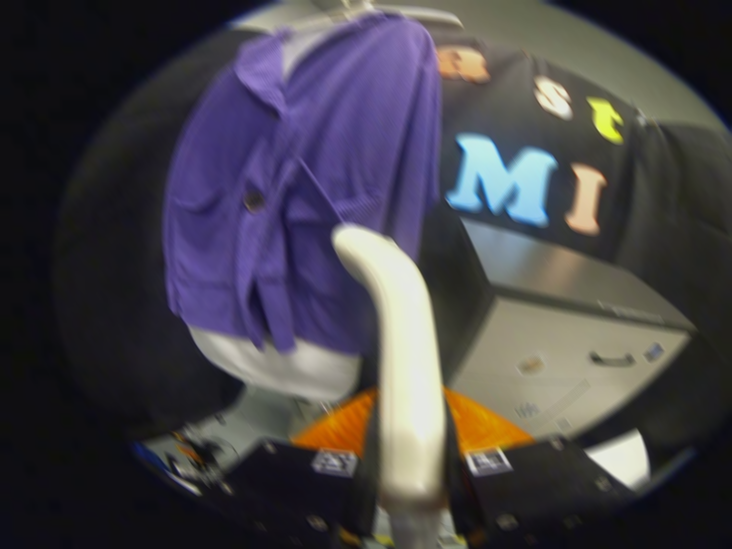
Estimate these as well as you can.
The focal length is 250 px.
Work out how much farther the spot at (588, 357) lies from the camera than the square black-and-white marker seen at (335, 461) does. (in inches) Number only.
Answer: 6.8
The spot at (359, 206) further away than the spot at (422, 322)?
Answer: yes
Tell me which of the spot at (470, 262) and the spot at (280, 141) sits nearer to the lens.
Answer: spot at (280, 141)
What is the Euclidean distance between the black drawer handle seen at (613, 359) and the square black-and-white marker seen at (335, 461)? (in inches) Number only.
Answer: 17.1
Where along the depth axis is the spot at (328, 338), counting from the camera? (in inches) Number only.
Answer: 11.6
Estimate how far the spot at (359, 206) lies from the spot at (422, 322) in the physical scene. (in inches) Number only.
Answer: 6.4
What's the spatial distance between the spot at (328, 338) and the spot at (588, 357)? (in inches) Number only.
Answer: 14.6
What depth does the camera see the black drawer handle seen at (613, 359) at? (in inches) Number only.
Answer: 8.8
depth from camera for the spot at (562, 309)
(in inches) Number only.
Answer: 8.6
